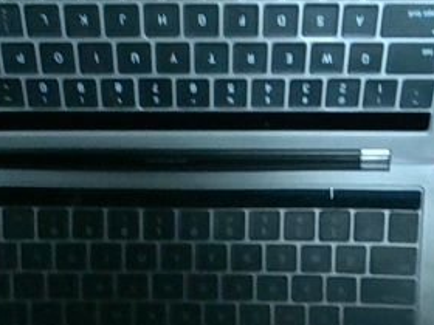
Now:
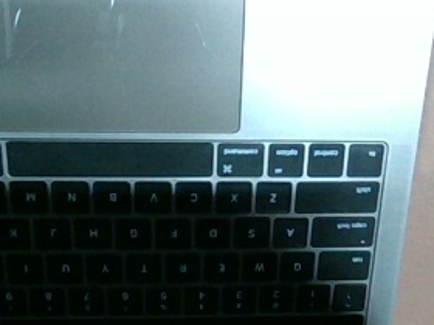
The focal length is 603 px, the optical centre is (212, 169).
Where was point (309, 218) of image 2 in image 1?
[379, 5]
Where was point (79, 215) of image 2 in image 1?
[148, 1]
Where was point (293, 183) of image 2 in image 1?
out of view
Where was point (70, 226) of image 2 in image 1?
[139, 12]
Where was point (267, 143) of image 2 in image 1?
out of view
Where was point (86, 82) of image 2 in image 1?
out of view
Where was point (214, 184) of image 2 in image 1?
out of view
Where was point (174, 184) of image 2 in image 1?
out of view
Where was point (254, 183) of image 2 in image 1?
out of view
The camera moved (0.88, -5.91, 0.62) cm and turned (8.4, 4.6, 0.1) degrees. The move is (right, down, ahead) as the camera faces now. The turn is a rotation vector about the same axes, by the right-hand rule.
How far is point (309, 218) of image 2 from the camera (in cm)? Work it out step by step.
In image 1: (379, 5)
Lens distortion: small
Without the rotation = (379, 5) rotated by (-8.4, -4.6, -0.1) degrees = (324, 99)
Parallax in y = 99 - 218 = -119 px
Pixels from centre = 99 - 169 = -70 px
Depth = (focal length * move down - pixels from centre * move ahead) / parallax = (603 * (-5.91) - (-70) * 0.62) / (-119) = (-3563.73 - (-43.4)) / (-119) = -3520.33 / (-119) = 29.6 cm
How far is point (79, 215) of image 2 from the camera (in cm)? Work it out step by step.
In image 1: (148, 1)
Lens distortion: small
Without the rotation = (148, 1) rotated by (-8.4, -4.6, -0.1) degrees = (101, 92)
Parallax in y = 92 - 215 = -123 px
Pixels from centre = 92 - 169 = -77 px
Depth = (focal length * move down - pixels from centre * move ahead) / parallax = (603 * (-5.91) - (-77) * 0.62) / (-123) = (-3563.73 - (-47.74)) / (-123) = -3515.99 / (-123) = 28.6 cm
